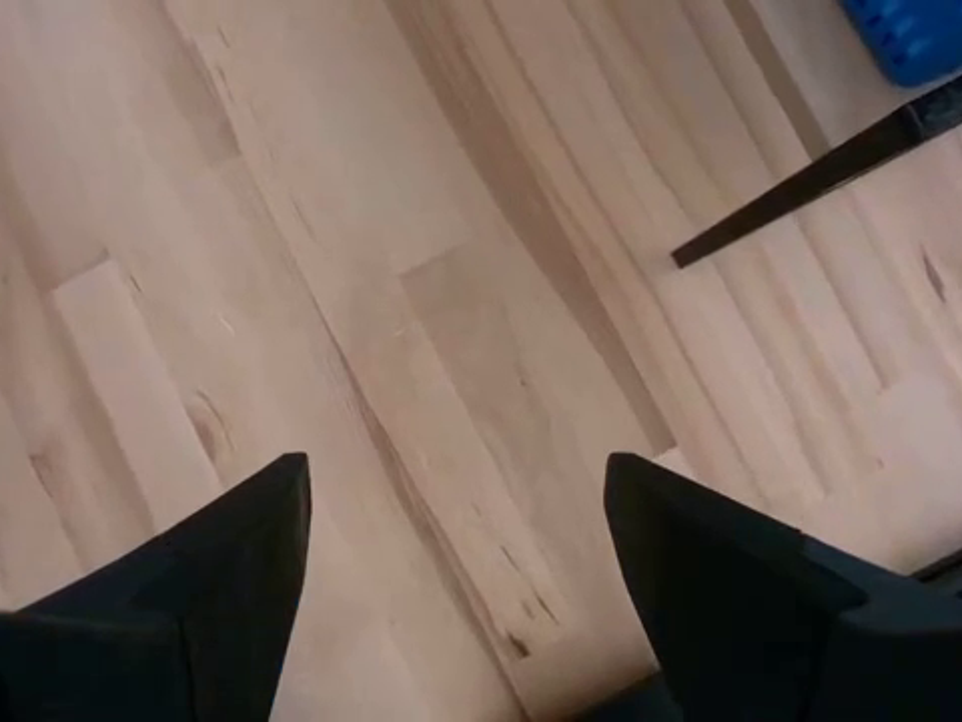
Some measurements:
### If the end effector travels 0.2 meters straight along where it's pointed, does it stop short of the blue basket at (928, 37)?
no

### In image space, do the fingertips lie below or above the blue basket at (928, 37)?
below

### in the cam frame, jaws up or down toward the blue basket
up

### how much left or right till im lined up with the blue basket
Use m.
0.145 meters to the right

